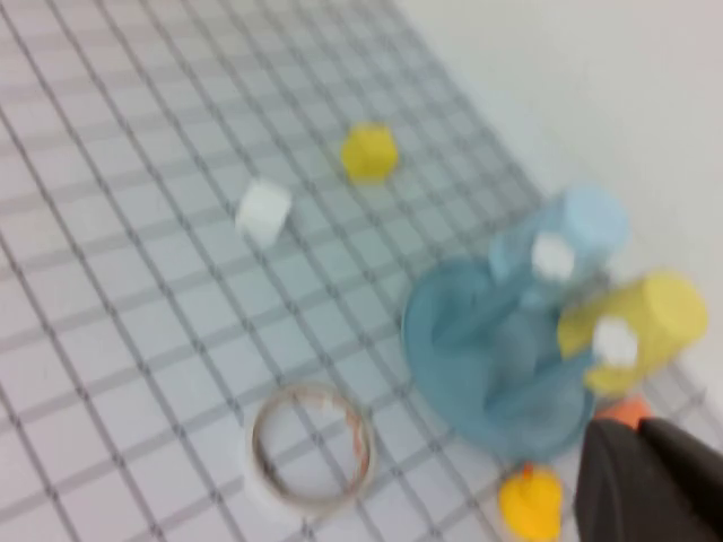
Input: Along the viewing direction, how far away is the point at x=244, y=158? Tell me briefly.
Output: The depth at the point at x=244, y=158 is 57.5 cm.
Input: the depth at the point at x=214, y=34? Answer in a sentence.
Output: From the lens, the point at x=214, y=34 is about 63.2 cm away.
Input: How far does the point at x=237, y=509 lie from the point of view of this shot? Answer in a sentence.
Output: Along the camera's viewing axis, the point at x=237, y=509 is 43.1 cm out.
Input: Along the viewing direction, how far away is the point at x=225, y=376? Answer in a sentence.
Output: The distance between the camera and the point at x=225, y=376 comes out to 47.2 cm.
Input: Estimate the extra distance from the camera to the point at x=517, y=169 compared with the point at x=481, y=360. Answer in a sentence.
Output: Relative to the point at x=481, y=360, the point at x=517, y=169 is further back by 15.1 cm.
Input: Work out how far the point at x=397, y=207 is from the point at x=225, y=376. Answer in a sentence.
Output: From the point at x=397, y=207 to the point at x=225, y=376 it is 23.8 cm.
